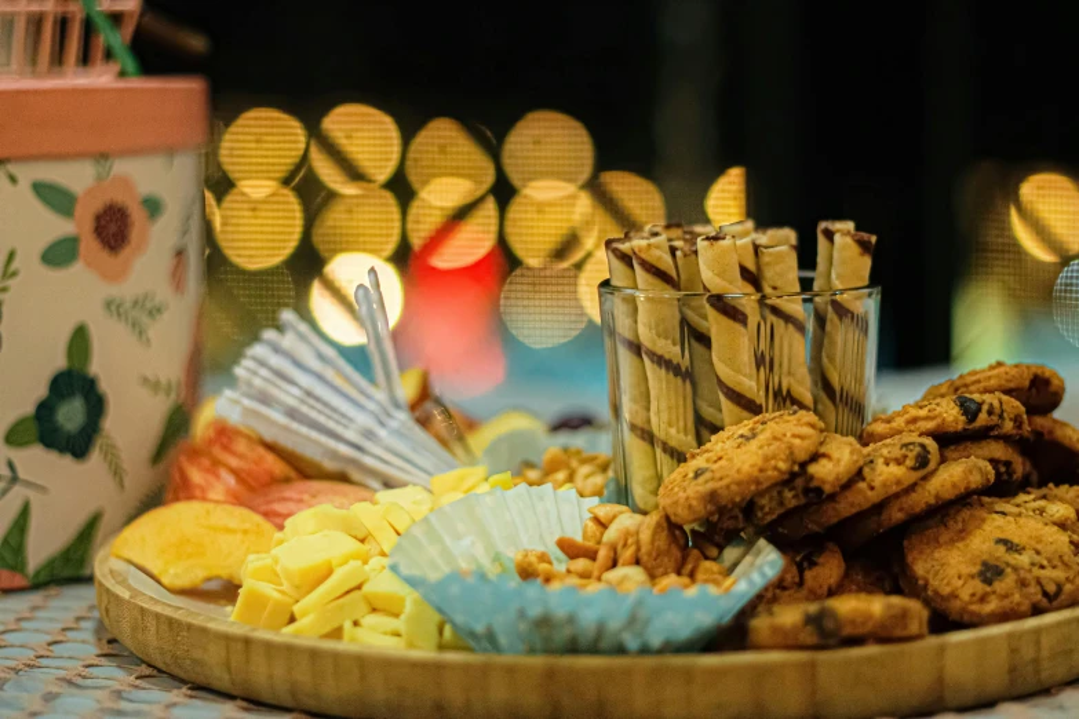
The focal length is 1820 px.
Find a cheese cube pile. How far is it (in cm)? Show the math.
Location: (353, 569)
Edge pixels: (240, 621), (510, 486)
Size in pixels = √((510 - 240)² + (621 - 486)²) = 302 px
Physical size ≈ 8.6 cm
Depth = focal length × physical size / size in pixels = 1820 × 8.6 / 302 = 51.8 cm
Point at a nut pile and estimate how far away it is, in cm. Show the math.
Location: (627, 557)
Edge pixels: (517, 554), (721, 565)
Size in pixels = √((721 - 517)² + (565 - 554)²) = 204 px
Physical size ≈ 5.7 cm
Depth = focal length × physical size / size in pixels = 1820 × 5.7 / 204 = 50.9 cm
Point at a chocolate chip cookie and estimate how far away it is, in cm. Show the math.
Location: (838, 621)
Edge pixels: (748, 630), (928, 615)
Size in pixels = √((928 - 748)² + (630 - 615)²) = 181 px
Physical size ≈ 4.6 cm
Depth = focal length × physical size / size in pixels = 1820 × 4.6 / 181 = 46.3 cm
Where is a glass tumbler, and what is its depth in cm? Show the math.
Location: (729, 368)
Edge pixels: (611, 398), (875, 332)
Size in pixels = √((875 - 611)² + (398 - 332)²) = 272 px
Physical size ≈ 8.5 cm
Depth = focal length × physical size / size in pixels = 1820 × 8.5 / 272 = 56.9 cm
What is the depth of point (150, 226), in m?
0.651
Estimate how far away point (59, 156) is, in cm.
60.8
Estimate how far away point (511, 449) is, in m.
0.698
